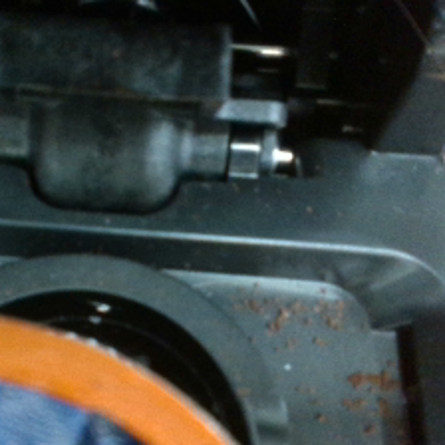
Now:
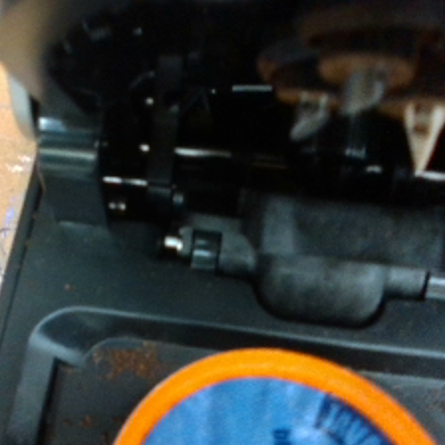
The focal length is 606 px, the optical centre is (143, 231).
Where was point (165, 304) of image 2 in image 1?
out of view
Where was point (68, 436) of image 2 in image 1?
out of view
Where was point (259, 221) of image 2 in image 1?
out of view
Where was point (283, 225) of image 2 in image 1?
out of view
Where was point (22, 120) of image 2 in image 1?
out of view
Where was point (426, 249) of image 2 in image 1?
[162, 71]
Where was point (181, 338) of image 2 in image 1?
out of view
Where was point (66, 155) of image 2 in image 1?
out of view
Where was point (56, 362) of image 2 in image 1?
out of view
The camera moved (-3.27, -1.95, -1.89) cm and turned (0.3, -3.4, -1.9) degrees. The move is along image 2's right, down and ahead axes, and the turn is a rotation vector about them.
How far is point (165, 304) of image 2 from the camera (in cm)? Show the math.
Same point in image 1: out of view, so can't triangulate
Depth by eye: about 11.3 cm
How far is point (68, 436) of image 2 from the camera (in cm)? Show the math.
Same point in image 1: out of view, so can't triangulate
Depth by eye: about 11.1 cm
